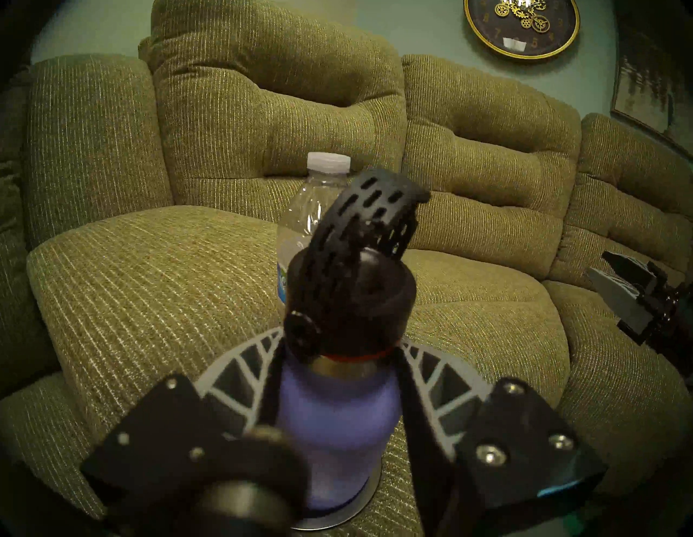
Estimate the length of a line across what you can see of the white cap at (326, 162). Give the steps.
Physical span ≈ 2.7 cm
Endpoints: (307, 160), (350, 165)
Span in pixels = √((350 − 307)² + (165 − 160)²) = 43 px
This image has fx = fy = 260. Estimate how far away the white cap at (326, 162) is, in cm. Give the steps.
Depth = focal length × physical span / span in pixels = 260 × 2.7 / 43 = 16.3 cm
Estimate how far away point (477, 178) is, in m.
0.832
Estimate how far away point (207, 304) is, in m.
0.201
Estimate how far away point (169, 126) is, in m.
0.471
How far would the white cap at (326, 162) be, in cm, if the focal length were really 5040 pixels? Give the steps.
Depth = focal length × physical span / span in pixels = 5040 × 2.7 / 43 = 316.5 cm
